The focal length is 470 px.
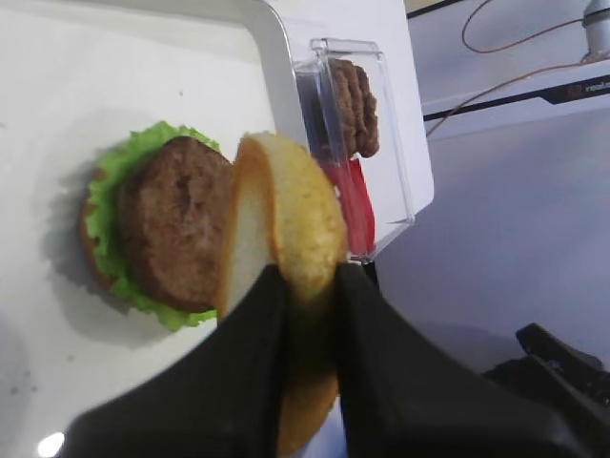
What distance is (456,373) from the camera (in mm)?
69

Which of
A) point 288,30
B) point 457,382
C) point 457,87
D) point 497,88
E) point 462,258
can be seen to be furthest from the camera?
point 462,258

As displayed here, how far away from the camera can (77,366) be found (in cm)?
22.8

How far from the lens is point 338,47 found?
1.336 ft

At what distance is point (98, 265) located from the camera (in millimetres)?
219

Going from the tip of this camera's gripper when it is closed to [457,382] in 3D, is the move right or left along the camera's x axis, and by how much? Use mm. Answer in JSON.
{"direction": "right", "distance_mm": 20}

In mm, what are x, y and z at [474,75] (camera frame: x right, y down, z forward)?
(515, -403, 1441)

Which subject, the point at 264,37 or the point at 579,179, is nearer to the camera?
the point at 264,37

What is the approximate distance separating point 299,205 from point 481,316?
192.3cm

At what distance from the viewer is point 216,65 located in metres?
0.34

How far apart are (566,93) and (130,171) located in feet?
3.37

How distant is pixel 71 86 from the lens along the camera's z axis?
0.24m

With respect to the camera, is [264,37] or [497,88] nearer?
[264,37]

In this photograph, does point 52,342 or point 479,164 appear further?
point 479,164

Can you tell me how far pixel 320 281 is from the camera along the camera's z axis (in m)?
0.11

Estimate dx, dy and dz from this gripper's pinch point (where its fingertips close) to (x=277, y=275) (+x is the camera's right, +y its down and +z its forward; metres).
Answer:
(-0.008, -0.012, -0.012)

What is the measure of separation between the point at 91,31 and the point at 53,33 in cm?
2.2

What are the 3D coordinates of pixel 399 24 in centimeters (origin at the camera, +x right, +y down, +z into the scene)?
(13.1, -25.6, 65.7)

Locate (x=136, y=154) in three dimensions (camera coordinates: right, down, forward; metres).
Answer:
(-0.088, -0.028, 0.244)

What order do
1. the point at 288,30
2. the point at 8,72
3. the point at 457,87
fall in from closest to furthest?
the point at 8,72 < the point at 288,30 < the point at 457,87

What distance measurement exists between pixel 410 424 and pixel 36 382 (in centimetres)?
21.4

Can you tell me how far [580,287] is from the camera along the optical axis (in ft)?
5.37

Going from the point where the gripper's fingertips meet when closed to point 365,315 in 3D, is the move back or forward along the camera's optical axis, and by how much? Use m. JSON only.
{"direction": "back", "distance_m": 0.031}

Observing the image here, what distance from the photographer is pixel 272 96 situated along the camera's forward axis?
1.262 ft

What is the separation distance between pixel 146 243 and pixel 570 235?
168.8 cm

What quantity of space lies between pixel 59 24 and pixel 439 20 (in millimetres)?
1441

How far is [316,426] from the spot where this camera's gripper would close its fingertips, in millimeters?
28
